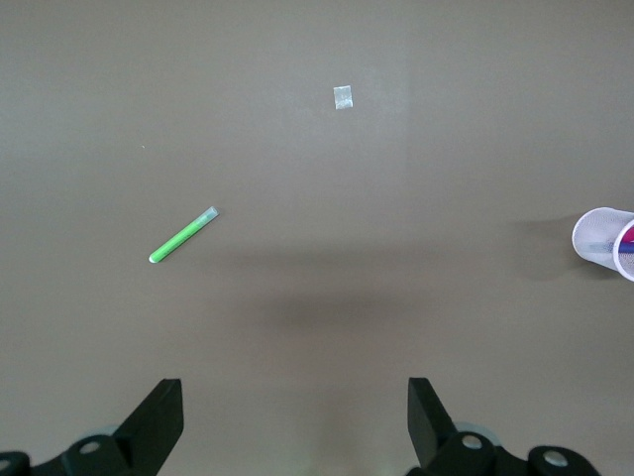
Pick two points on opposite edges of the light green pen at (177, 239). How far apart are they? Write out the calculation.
Real span: about 13.4 cm
Opposite edges: (151, 261), (216, 209)
Apparent span = sqrt((216 - 151)^2 + (261 - 209)^2) = 83 px
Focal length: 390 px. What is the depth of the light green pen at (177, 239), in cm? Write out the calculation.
Distance from the camera = focal length * real span / apparent span = 390 * 13.4 / 83 = 63.0 cm
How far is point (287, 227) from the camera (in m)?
0.58
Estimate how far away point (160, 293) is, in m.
0.62
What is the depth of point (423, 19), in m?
0.51
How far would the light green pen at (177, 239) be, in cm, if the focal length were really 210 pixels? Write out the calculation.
Distance from the camera = focal length * real span / apparent span = 210 * 13.4 / 83 = 33.9 cm
